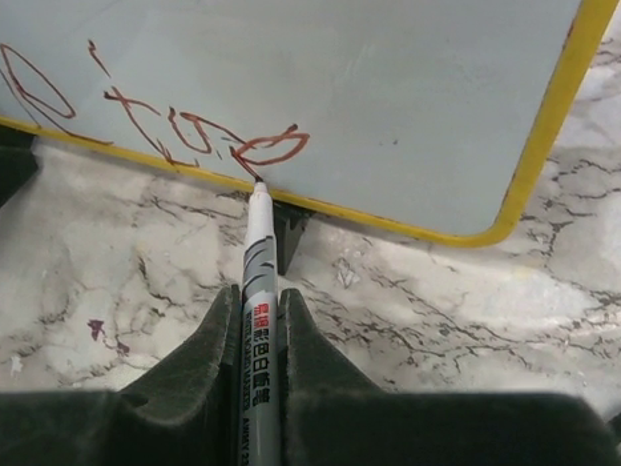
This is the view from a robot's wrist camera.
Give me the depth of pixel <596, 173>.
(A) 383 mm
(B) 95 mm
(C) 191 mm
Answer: C
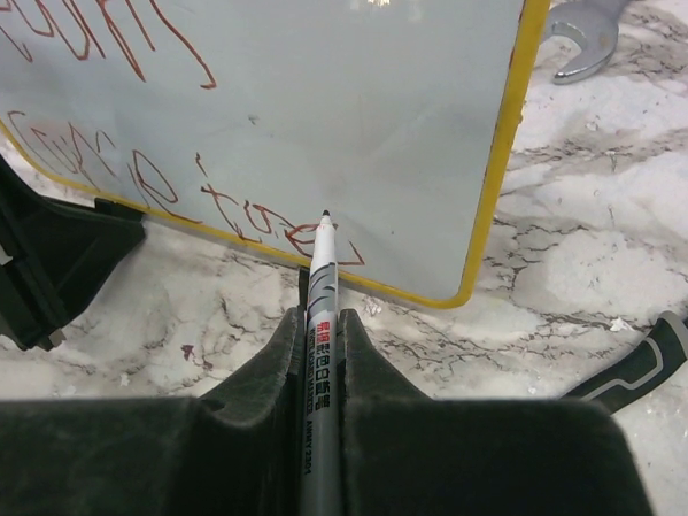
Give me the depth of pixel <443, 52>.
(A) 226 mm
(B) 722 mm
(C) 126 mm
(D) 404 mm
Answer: C
